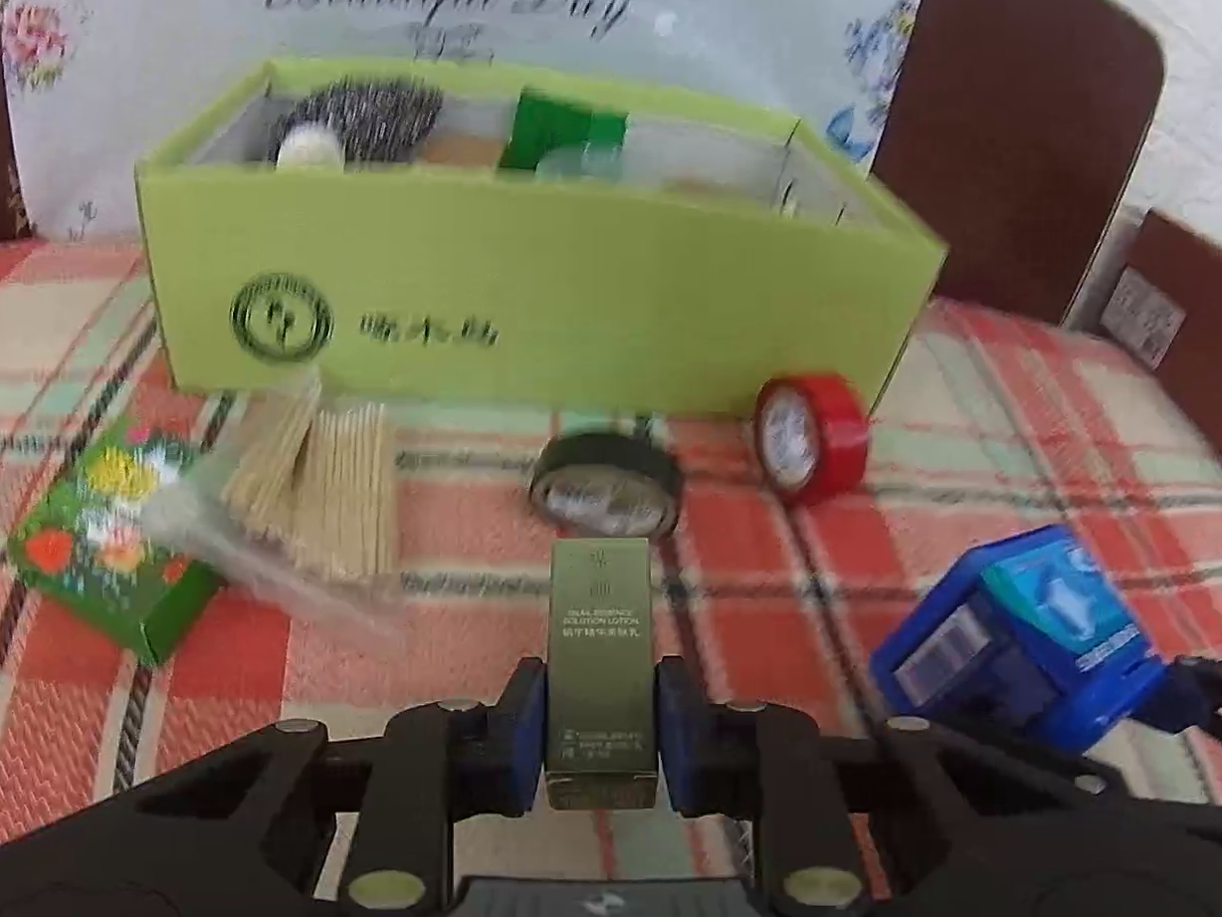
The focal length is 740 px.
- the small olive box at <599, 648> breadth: 1.9 cm
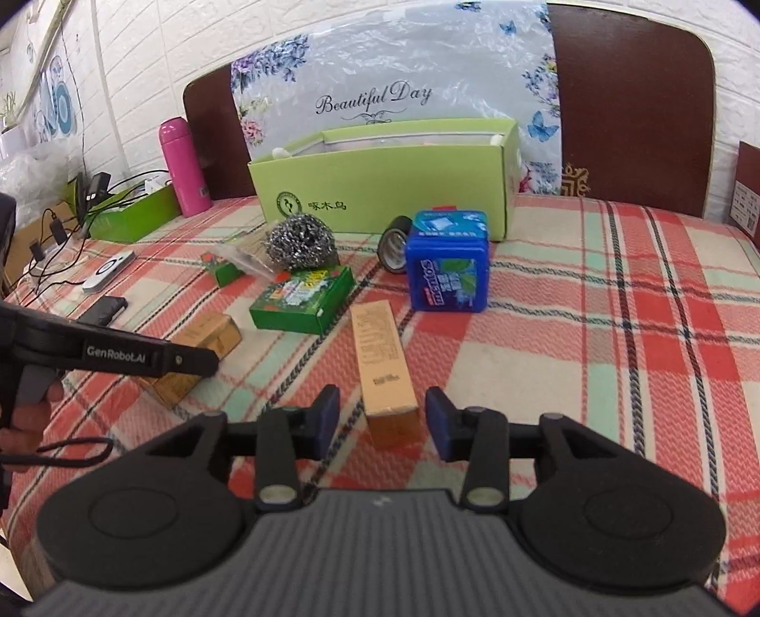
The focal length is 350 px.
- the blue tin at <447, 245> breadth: 5.2 cm
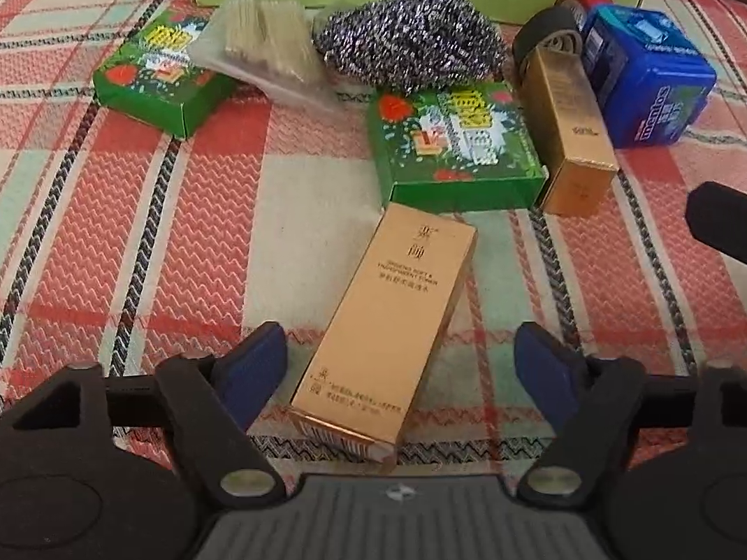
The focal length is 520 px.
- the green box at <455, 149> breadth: 6.4 cm
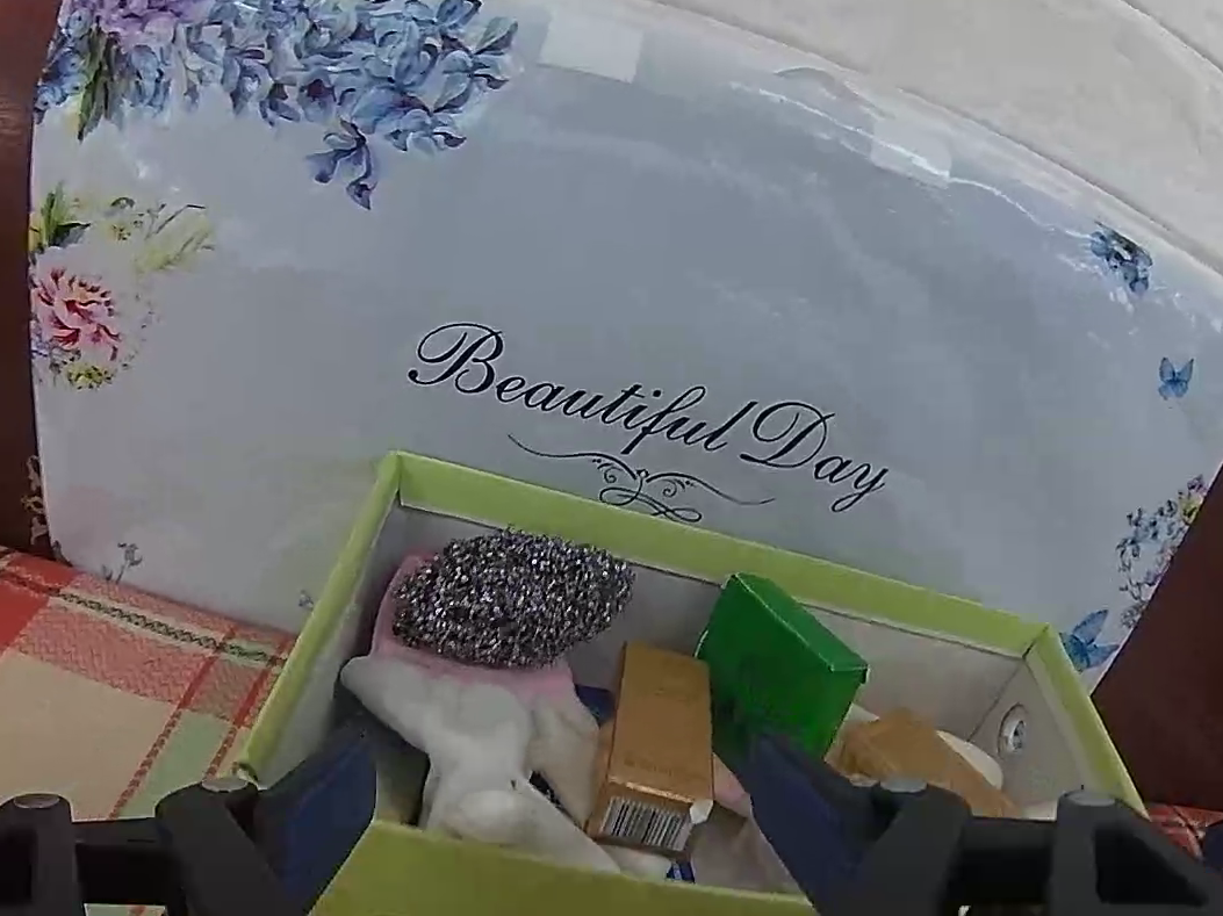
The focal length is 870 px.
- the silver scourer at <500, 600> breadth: 4.5 cm
